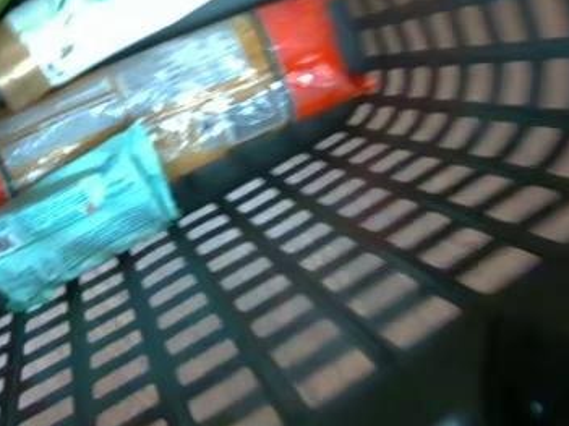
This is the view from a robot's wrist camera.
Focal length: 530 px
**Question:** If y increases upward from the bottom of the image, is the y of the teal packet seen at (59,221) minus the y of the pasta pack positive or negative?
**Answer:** Negative.

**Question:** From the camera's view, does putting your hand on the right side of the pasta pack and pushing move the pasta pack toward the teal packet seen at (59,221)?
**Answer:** Yes.

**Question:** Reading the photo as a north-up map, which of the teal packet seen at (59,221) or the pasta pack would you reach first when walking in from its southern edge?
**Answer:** The teal packet.

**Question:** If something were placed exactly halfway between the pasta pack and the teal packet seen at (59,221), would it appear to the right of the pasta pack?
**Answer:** No.

